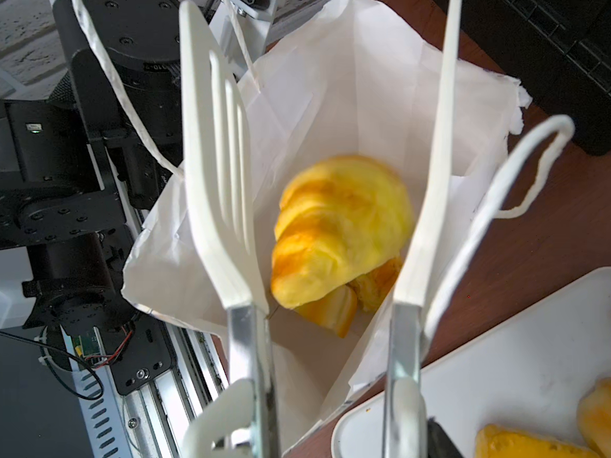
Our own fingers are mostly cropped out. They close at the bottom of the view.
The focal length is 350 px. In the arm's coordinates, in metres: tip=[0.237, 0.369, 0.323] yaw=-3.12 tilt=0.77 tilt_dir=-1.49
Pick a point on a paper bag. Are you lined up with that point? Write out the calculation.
Paper bag: at (367, 74)
Where the gripper would land if it went straight down: (352, 386)
Gap right in the image ~ 0.014 m
Gap up in the image ~ 0.192 m
Image right, in the arm's axes = (cos(yaw), sin(yaw)) = (cos(-3.12), sin(-3.12)) = (-1.000, -0.022)
Image up, in the arm's axes = (-sin(yaw), cos(yaw)) = (0.022, -1.000)
Move = gap right * image right + gap up * image up = 0.014 * (-1.000, -0.022) + 0.192 * (0.022, -1.000) = (-0.010, -0.192) m
Goal = tip + move = (0.237, 0.369) + (-0.010, -0.192) = (0.227, 0.177) m
Distance to move = sqrt((-0.010)**2 + (-0.192)**2) = 0.192 m
Lined up (within 0.02 m)? 0.192 >= 0.02, so no
